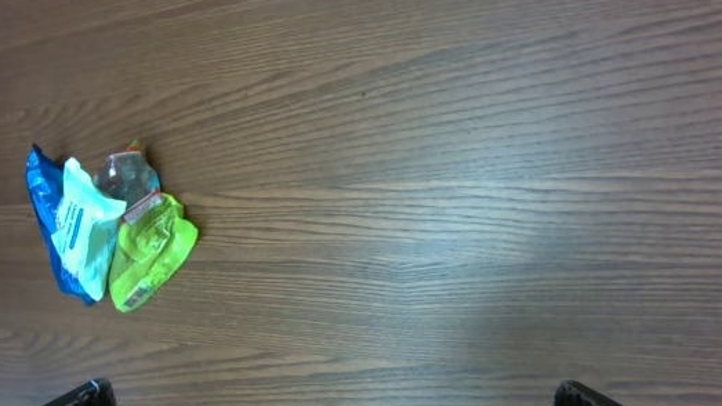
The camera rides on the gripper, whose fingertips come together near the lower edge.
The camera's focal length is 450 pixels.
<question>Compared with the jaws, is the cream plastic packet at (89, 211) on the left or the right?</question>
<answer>Left.</answer>
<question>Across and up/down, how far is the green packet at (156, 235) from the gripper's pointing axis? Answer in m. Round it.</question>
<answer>Left 0.18 m / down 0.12 m.</answer>
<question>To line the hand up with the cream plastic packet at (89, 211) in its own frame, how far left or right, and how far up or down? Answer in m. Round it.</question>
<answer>Left 0.24 m / down 0.09 m.</answer>
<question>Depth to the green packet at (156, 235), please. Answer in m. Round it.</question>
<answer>0.46 m.</answer>
